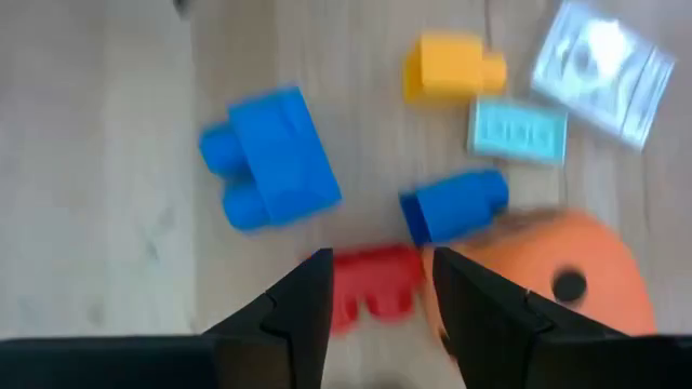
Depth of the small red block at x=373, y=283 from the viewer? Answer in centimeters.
18.5
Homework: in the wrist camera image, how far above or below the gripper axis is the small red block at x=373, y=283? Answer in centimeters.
down 5.0
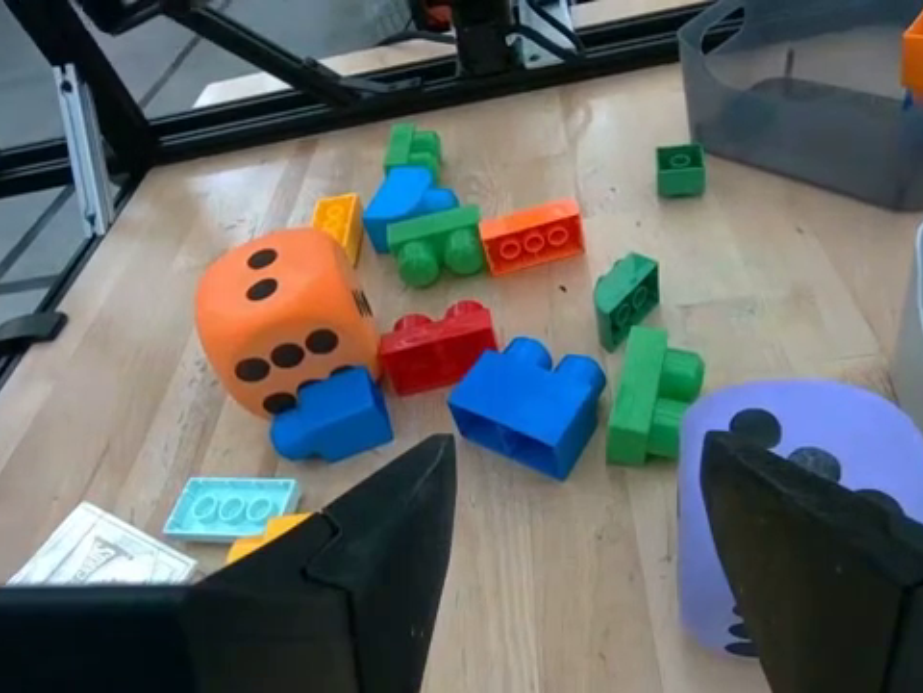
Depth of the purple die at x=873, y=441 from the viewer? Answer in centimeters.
20.4
